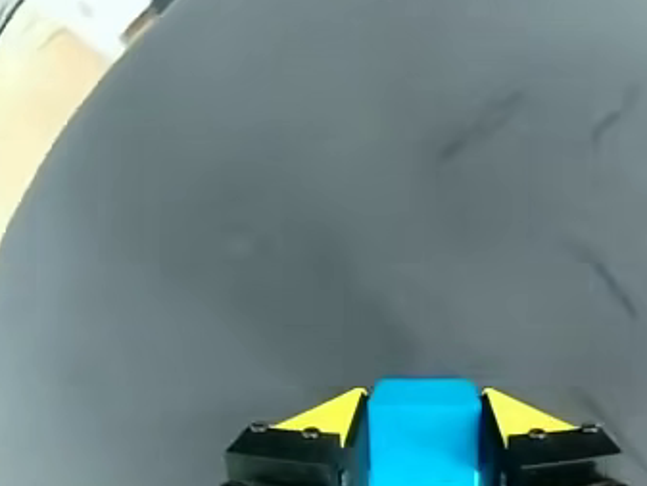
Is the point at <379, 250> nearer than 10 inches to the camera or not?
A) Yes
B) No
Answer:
A
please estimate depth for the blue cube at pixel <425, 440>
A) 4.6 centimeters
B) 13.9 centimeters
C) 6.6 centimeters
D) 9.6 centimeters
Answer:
D
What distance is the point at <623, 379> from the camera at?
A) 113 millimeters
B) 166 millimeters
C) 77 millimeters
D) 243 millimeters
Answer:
A
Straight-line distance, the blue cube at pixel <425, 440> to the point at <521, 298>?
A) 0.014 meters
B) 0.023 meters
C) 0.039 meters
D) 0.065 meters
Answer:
D
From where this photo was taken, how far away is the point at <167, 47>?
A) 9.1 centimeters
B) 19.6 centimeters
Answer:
B
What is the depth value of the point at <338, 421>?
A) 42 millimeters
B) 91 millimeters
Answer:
B
